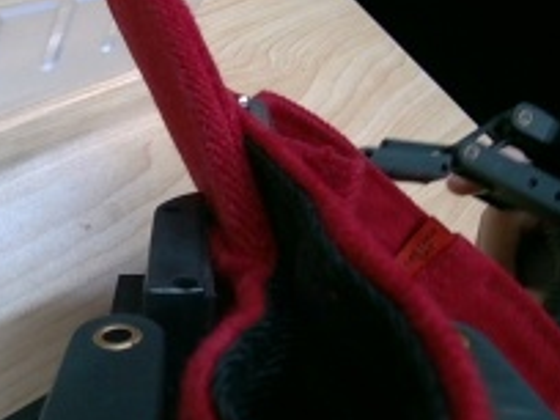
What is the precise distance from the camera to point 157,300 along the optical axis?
0.083 meters

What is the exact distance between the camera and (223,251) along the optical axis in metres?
0.097

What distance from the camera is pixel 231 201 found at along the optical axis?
0.096 metres

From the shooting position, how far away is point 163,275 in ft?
0.284

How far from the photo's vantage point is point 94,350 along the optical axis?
7.1 cm

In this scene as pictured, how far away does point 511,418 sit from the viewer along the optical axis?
67 millimetres

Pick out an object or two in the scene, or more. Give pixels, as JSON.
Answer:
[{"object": "cap", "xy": [317, 295]}]

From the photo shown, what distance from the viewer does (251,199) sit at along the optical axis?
9.7 cm
